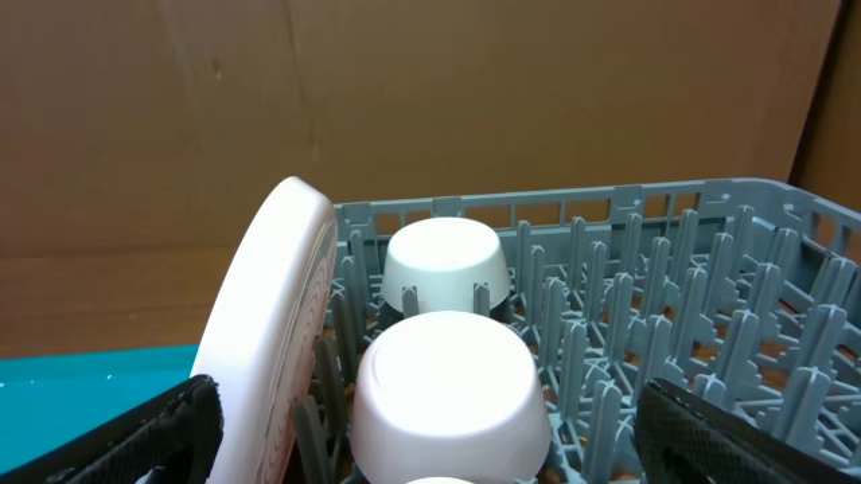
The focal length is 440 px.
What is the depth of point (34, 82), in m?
0.544
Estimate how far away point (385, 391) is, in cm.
22.3
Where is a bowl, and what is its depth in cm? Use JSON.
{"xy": [450, 414], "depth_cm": 20.8}
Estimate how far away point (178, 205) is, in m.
0.611
